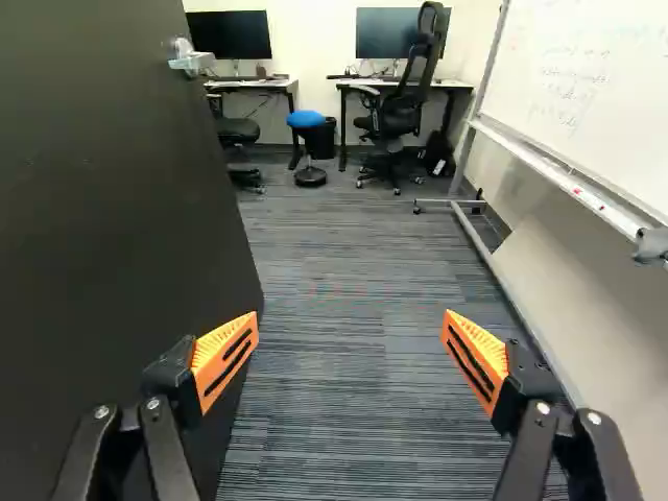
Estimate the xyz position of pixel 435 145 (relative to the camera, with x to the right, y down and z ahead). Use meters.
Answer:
(0.973, -1.216, 2.608)

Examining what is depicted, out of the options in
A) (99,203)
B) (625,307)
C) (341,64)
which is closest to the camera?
(99,203)

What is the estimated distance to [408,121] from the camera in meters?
2.007

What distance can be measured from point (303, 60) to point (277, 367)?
9.333 ft

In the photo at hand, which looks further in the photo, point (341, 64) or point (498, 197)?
point (341, 64)

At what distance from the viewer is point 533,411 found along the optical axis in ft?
0.331

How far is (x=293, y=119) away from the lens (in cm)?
200.0

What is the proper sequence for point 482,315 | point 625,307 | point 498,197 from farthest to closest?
point 498,197, point 482,315, point 625,307

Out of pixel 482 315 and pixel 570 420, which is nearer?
pixel 570 420

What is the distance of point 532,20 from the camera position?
41.28 inches

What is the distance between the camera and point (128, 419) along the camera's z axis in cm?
10.1

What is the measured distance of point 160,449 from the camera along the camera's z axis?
0.086 meters

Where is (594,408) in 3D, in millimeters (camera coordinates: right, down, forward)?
(869, 513, 826)

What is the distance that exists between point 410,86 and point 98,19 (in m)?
1.919

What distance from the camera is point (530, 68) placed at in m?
1.070

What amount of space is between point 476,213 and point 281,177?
6.024 feet

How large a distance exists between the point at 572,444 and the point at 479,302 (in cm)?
136.6

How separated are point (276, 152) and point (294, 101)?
62.3 centimetres

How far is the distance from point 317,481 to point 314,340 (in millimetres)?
493

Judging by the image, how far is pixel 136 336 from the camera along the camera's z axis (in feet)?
1.500

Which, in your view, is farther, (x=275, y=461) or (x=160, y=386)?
(x=275, y=461)

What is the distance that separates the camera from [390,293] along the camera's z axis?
134.9 centimetres

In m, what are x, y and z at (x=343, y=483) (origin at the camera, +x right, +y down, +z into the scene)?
(0.001, 0.692, 0.758)
